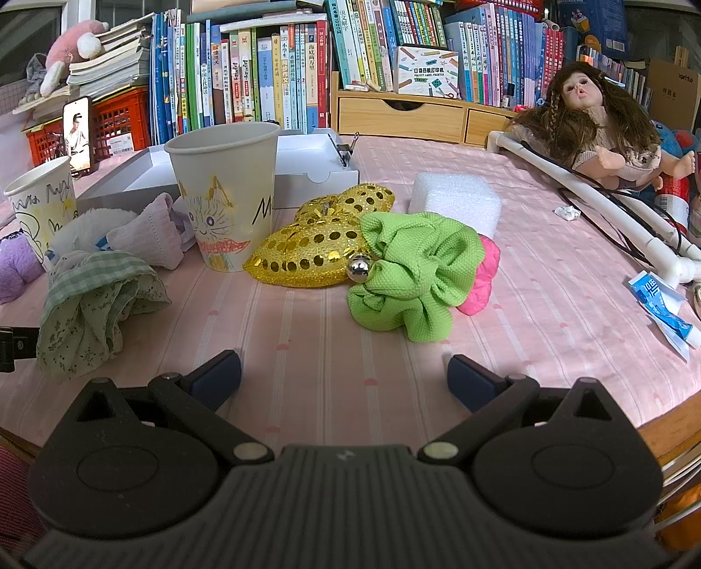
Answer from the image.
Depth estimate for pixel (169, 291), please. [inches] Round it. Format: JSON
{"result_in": 8}

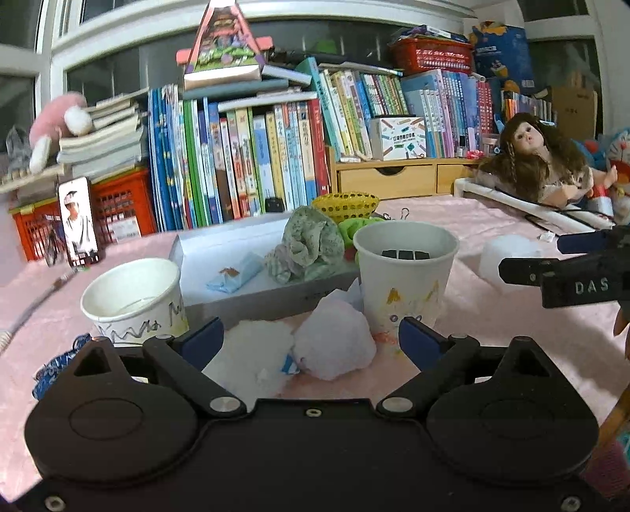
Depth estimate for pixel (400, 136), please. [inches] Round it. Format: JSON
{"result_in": 23}

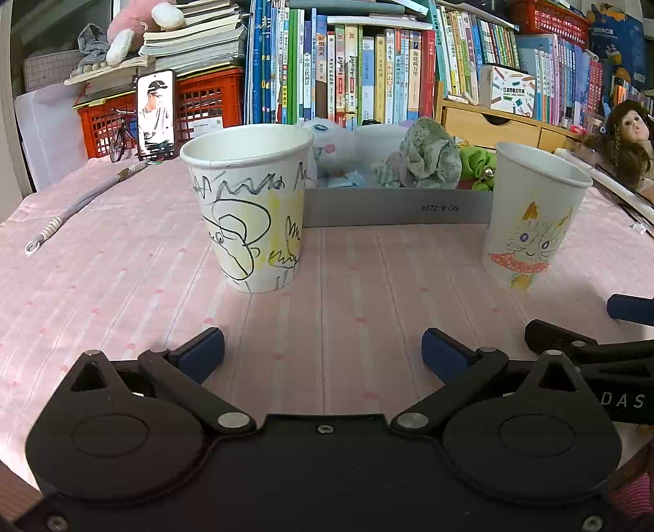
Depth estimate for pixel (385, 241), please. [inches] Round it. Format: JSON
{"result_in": 9}

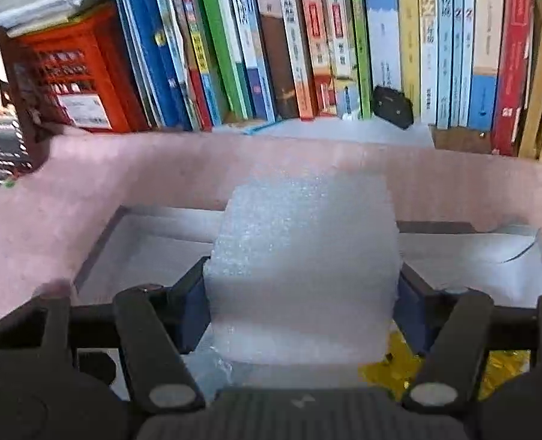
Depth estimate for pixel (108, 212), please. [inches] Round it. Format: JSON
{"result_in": 15}

